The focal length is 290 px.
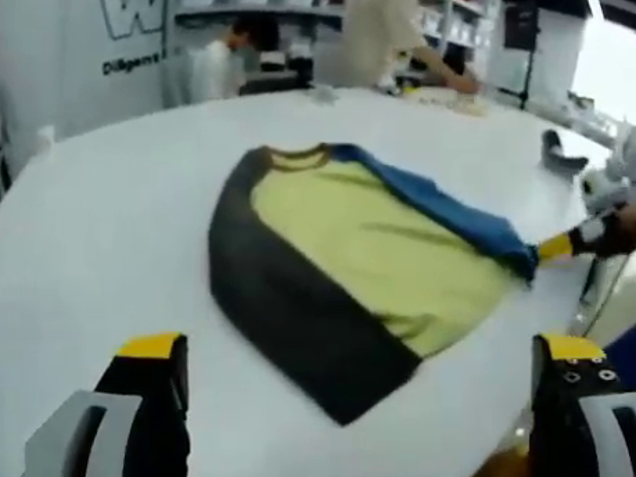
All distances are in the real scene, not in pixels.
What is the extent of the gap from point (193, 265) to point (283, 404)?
0.627ft

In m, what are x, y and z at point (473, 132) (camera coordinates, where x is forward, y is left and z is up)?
(0.918, -0.560, 0.383)

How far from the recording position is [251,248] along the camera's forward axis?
12.20 inches

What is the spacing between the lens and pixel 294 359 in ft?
0.758

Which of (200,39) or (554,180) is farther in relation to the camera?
(200,39)

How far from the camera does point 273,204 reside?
425 millimetres

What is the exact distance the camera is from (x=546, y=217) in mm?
452

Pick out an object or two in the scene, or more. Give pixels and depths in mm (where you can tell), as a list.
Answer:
- white desk (89, 237)
- T-shirt (352, 273): 321 mm

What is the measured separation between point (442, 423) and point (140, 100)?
9.234 feet

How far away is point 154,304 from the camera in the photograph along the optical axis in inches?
10.69

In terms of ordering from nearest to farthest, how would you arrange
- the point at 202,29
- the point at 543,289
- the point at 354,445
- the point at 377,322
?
the point at 354,445
the point at 377,322
the point at 543,289
the point at 202,29

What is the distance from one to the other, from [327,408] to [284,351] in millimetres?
61

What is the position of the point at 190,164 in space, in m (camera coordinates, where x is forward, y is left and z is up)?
(0.549, 0.263, 0.143)

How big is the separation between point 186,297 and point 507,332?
33.8 cm

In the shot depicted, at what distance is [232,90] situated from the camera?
136.3 cm

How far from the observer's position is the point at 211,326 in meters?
0.260

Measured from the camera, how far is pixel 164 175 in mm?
504

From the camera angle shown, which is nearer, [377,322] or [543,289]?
[377,322]
